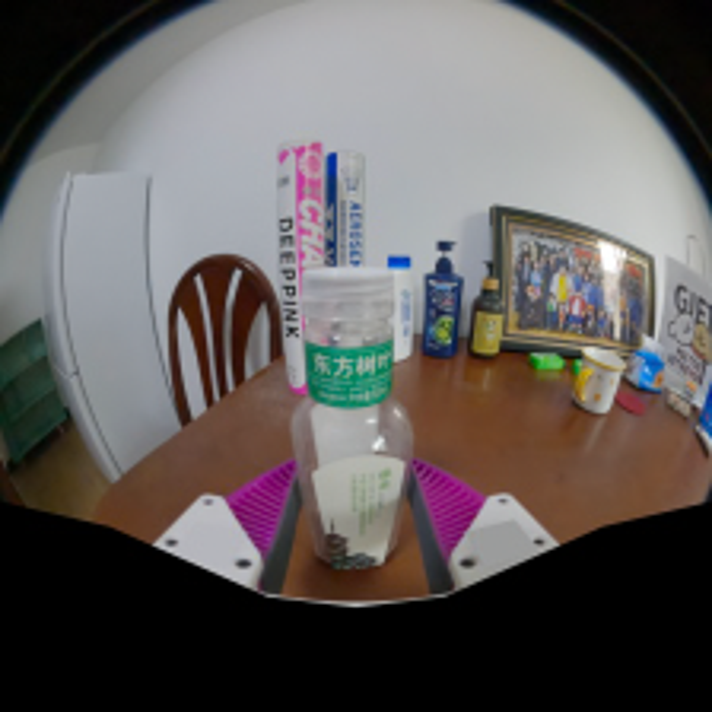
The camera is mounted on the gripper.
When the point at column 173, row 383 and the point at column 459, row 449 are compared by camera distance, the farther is the point at column 173, row 383.
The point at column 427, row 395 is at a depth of 41.3 centimetres.
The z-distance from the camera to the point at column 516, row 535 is 6.5 centimetres.
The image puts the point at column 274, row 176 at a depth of 65.7 centimetres.
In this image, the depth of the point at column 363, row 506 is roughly 11.8 centimetres.
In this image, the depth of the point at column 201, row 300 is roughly 70.2 centimetres.
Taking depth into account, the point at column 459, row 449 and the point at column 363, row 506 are 21.1 centimetres apart.
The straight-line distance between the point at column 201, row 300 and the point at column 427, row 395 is 66.5 centimetres.
